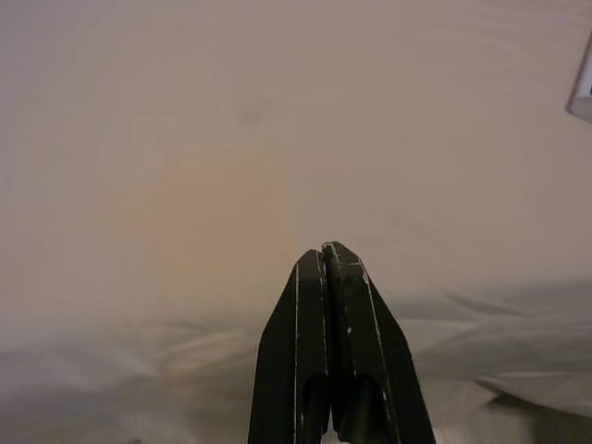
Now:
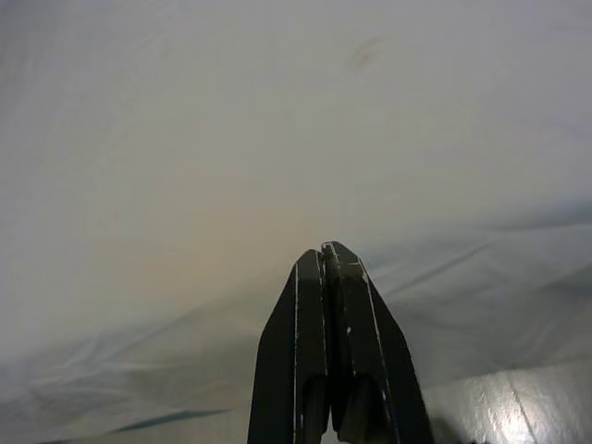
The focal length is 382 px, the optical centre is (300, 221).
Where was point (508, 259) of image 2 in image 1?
hidden
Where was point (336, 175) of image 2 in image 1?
[198, 215]
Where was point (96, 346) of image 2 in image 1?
out of view
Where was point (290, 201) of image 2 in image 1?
[146, 233]
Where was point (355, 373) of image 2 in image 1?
on the gripper
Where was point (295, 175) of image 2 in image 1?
[159, 207]
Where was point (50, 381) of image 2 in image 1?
out of view
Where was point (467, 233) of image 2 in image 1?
hidden
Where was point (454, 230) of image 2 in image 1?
hidden
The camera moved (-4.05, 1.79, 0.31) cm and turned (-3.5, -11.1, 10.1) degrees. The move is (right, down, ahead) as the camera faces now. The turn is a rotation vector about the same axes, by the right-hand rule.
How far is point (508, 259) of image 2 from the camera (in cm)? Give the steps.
In image 1: hidden, so can't triangulate
Estimated depth ≈ 20.4 cm
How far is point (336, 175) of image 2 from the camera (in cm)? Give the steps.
In image 1: (198, 215)
Lens distortion: small
Corrected for the turn = (198, 215) rotated by (3.5, 11.1, -10.1) degrees = (272, 203)
Shift in x = 272 - 336 = -64 px
Pixels from centre = 272 - 300 = -28 px
Depth = (focal length * move right - pixels from centre * move ahead) / shift = (382 * (-4.05) - (-28) * 0.31) / (-64) = (-1547.1 - (-8.68)) / (-64) = -1538.42 / (-64) = 24.0 cm
